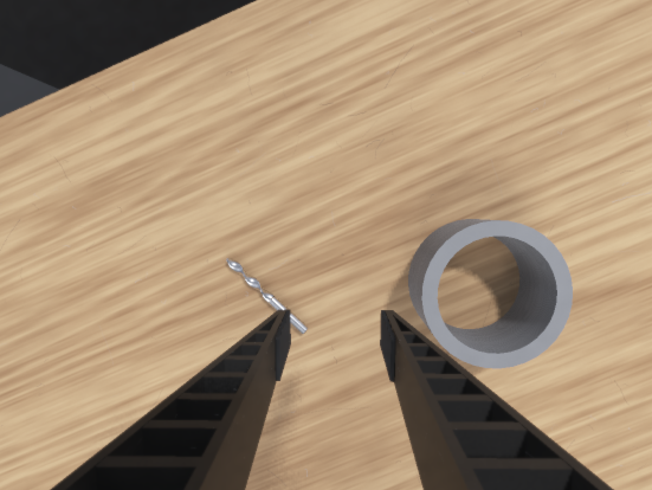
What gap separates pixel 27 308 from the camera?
0.957ft

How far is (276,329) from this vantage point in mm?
123

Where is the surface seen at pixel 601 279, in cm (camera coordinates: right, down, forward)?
(21.2, 2.7, 26.9)

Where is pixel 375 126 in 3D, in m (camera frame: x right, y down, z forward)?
(0.038, -0.090, 0.266)

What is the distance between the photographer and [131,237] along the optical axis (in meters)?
0.28

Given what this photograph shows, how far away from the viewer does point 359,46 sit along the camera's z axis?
0.26 m

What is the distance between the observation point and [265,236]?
0.28 m

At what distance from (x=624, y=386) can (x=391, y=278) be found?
20.1cm

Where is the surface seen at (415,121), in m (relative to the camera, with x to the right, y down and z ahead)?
(0.068, -0.093, 0.264)

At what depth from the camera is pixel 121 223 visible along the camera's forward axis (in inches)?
11.10

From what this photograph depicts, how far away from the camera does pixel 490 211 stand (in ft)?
0.88

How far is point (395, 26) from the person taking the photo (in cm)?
25.8

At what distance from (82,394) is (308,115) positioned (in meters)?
0.28

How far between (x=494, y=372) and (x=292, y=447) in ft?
0.56

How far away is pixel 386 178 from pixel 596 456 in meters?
0.28

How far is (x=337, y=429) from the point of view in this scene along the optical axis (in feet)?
0.95

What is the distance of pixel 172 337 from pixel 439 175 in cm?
24.3
